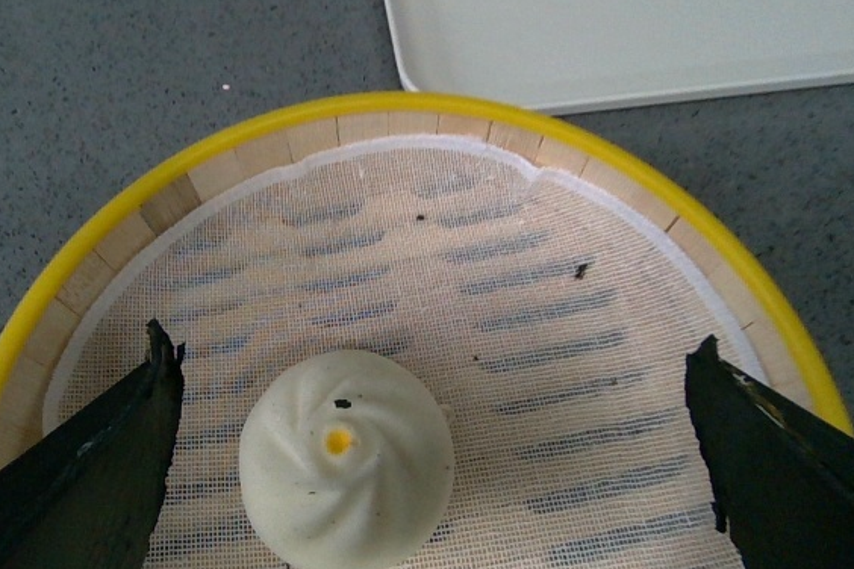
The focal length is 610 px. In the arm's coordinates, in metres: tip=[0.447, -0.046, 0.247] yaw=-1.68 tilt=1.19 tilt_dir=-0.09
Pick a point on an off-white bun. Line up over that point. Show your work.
Off-white bun: at (347, 485)
Where the gripper would land: (419, 479)
Error right in the image ~ -0.017 m
Error up in the image ~ -0.002 m
Image right, in the arm's axes = (cos(yaw), sin(yaw)) = (cos(-1.68), sin(-1.68)) = (-0.109, -0.994)
Image up, in the arm's axes = (-sin(yaw), cos(yaw)) = (0.994, -0.109)
Move = error right * image right + error up * image up = -0.017 * (-0.109, -0.994) + (-0.002) * (0.994, -0.109) = (0.000, 0.017) m
Goal = tip + move = (0.447, -0.046) + (0.000, 0.017) = (0.447, -0.029) m
Length of the move = sqrt(0.000**2 + 0.017**2) = 0.017 m
Already lined up (within 0.02 m)? 0.017 < 0.02, so yes
